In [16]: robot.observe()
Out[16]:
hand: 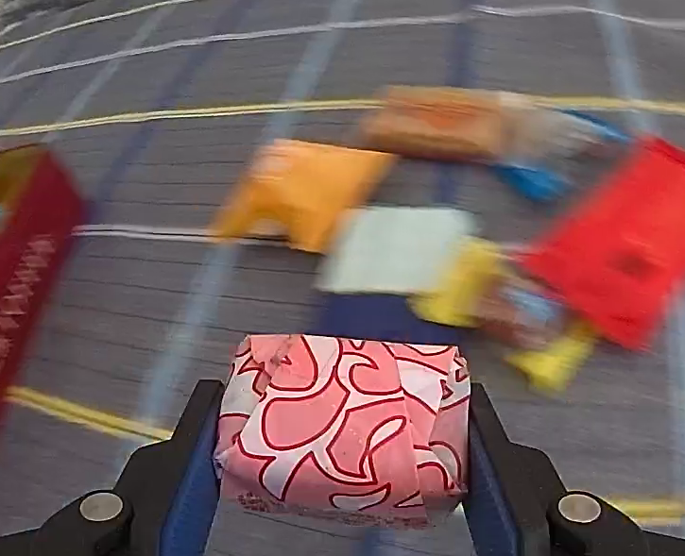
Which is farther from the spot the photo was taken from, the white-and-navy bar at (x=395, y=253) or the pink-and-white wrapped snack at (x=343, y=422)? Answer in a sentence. The white-and-navy bar is deeper.
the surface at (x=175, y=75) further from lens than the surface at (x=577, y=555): Yes
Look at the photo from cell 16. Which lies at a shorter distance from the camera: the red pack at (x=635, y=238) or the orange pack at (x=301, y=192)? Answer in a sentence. The red pack is closer.
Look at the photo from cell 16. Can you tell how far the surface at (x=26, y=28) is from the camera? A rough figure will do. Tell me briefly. 679 millimetres, roughly.
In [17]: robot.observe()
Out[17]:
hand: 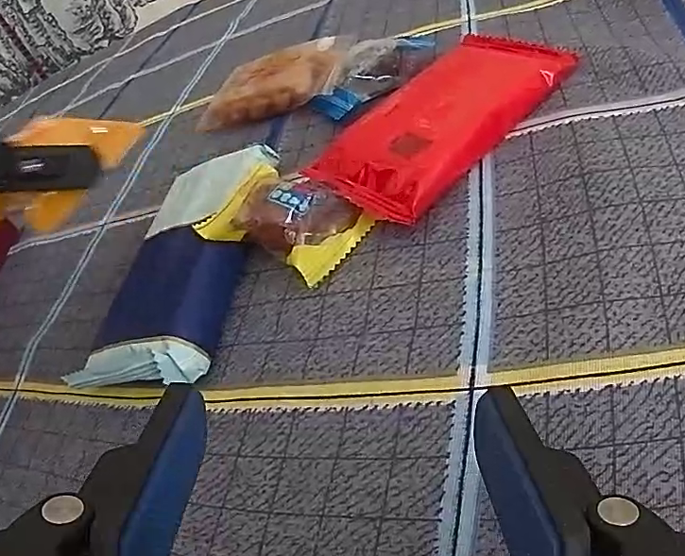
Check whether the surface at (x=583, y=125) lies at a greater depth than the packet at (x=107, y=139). No
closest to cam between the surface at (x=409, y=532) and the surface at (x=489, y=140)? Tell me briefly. Looks like the surface at (x=409, y=532).
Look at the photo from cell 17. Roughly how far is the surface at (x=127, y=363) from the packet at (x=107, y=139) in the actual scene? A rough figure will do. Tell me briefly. ~109 millimetres
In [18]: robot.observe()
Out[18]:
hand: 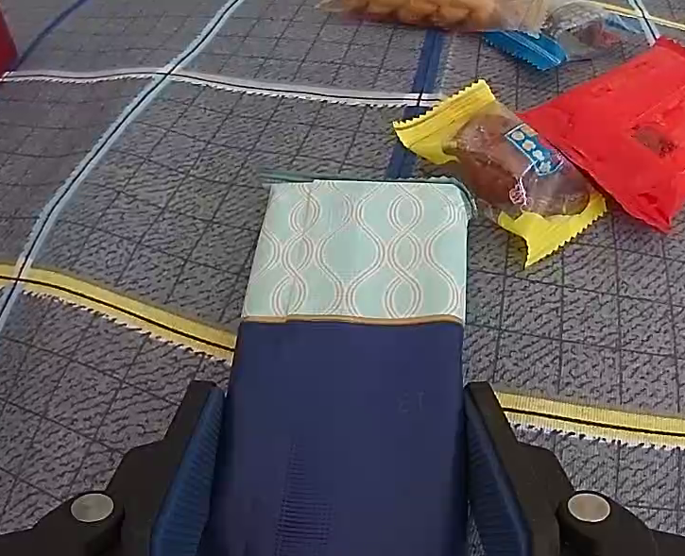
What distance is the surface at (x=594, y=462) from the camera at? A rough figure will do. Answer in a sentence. The depth is 119 millimetres.
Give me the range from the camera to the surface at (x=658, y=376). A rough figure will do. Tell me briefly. Close to 131 millimetres.
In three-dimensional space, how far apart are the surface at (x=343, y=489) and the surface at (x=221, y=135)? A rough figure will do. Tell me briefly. About 138 millimetres apart.
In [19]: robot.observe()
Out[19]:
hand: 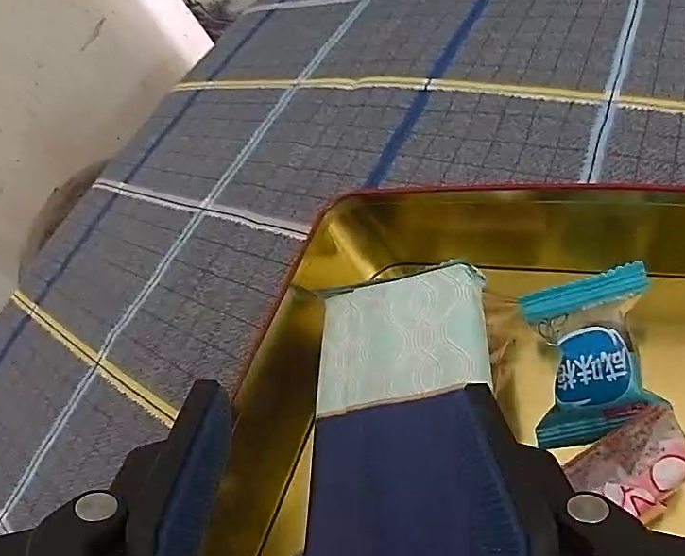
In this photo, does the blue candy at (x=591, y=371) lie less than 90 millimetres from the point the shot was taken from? No
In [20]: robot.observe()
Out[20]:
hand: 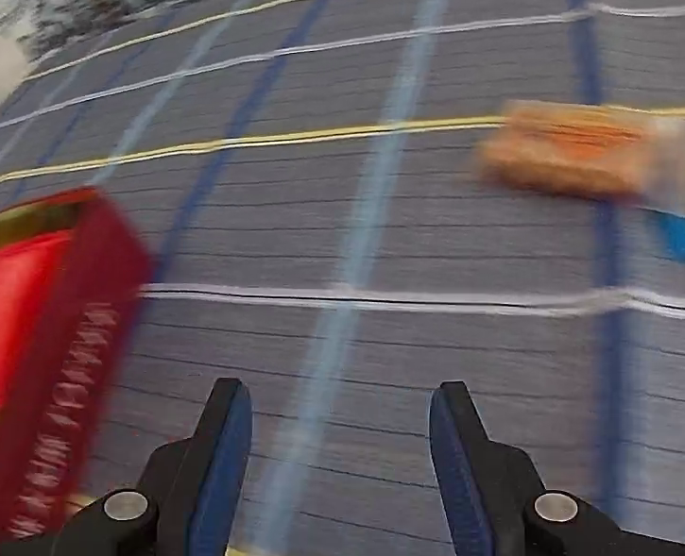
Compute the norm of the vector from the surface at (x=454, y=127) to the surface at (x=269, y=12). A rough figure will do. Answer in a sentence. I get 280 millimetres.
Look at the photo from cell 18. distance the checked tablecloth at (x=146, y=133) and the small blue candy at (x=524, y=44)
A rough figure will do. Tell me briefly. Close to 149 millimetres.
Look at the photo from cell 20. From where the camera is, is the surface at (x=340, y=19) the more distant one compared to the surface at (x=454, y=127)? Yes
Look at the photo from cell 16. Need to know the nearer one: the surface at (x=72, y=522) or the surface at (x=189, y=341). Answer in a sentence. The surface at (x=72, y=522) sits closer.
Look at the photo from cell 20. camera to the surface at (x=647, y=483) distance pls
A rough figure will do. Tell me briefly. Estimated at 145 millimetres.
